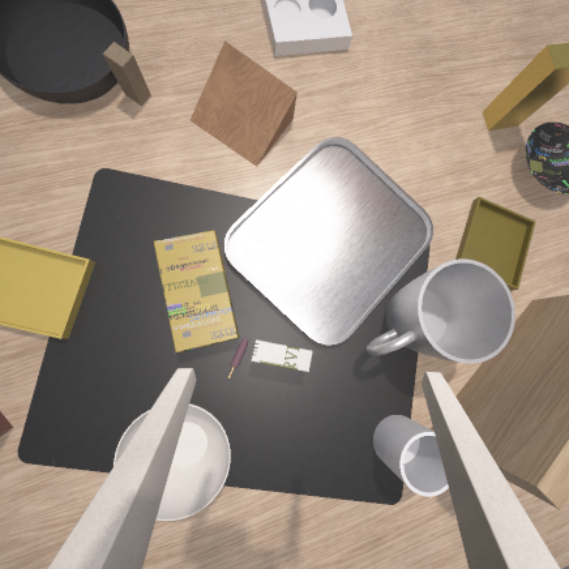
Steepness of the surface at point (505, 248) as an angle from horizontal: 0 degrees
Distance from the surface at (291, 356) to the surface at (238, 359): 0.066 m
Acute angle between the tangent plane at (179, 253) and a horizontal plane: 0 degrees
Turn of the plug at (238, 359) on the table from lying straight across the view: 67 degrees
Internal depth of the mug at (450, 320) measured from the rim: 0.097 m
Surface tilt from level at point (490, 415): 90 degrees
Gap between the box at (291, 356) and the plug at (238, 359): 0.008 m
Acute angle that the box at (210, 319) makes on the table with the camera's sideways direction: 77 degrees
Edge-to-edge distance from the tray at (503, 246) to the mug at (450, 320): 0.043 m
